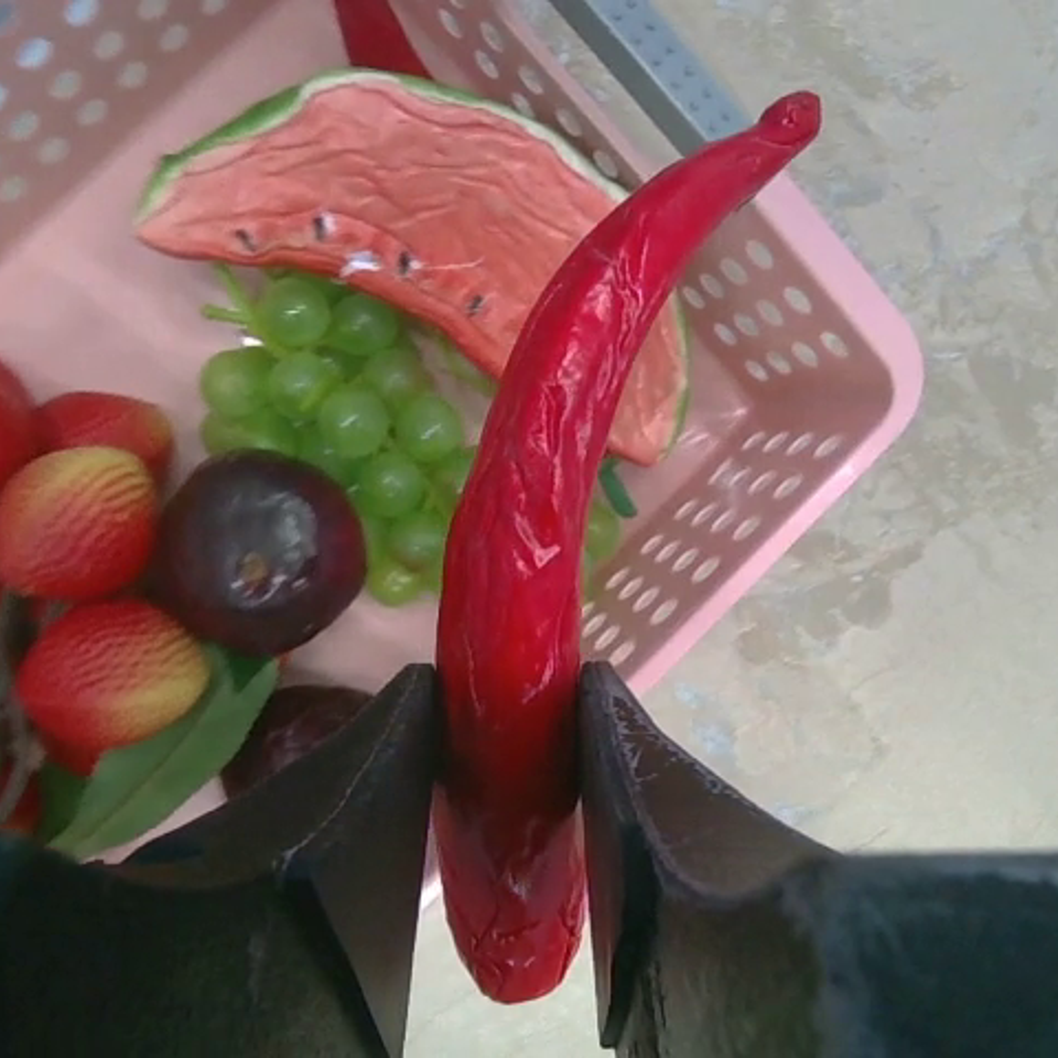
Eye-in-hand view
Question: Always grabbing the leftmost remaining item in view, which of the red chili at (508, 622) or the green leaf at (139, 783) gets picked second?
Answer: the red chili

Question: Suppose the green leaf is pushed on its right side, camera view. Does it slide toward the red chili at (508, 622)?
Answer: no

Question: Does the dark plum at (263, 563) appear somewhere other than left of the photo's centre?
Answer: no

